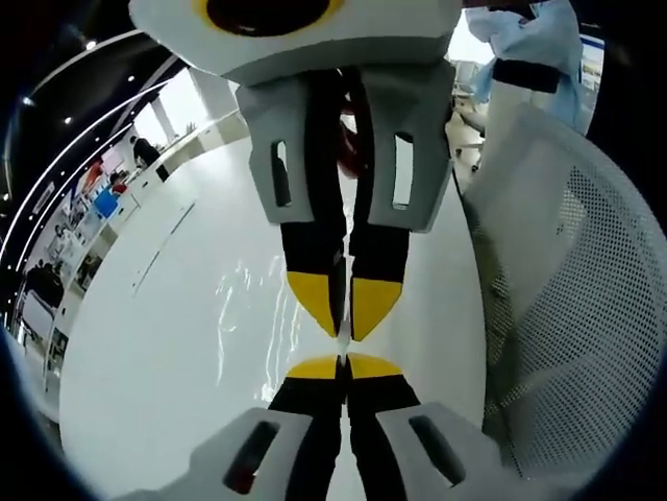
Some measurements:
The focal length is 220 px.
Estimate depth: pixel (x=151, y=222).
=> about 51.4 cm
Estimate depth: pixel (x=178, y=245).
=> about 36.2 cm
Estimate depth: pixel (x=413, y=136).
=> about 6.5 cm
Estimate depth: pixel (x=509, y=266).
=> about 18.0 cm
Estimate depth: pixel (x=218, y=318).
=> about 22.7 cm
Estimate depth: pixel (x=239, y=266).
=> about 27.7 cm
